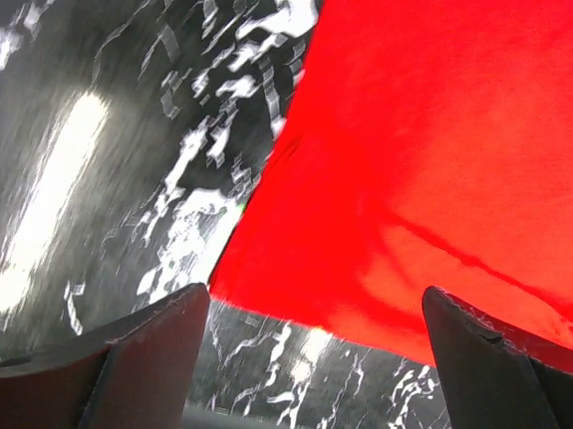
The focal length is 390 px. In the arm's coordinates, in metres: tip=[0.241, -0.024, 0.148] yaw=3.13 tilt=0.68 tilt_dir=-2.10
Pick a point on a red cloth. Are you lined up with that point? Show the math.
Red cloth: pixel (454, 154)
Spot straight below the gripper: (244, 217)
Gap right in the image ≈ 0.175 m
Gap up in the image ≈ 0.041 m
Image right, in the arm's axes = (cos(yaw), sin(yaw)) = (cos(3.13), sin(3.13)) = (-1.000, 0.012)
Image up, in the arm's axes = (-sin(yaw), cos(yaw)) = (-0.012, -1.000)
Move = gap right × image right + gap up × image up = 0.175 × (-1.000, 0.012) + 0.041 × (-0.012, -1.000) = (-0.175, -0.039) m
New position = tip + move = (0.241, -0.024) + (-0.175, -0.039) = (0.066, -0.063) m
Distance to move = √((-0.175)² + (-0.039)²) = 0.179 m
Lined up (within 0.02 m)? 0.179 ≥ 0.02, so no
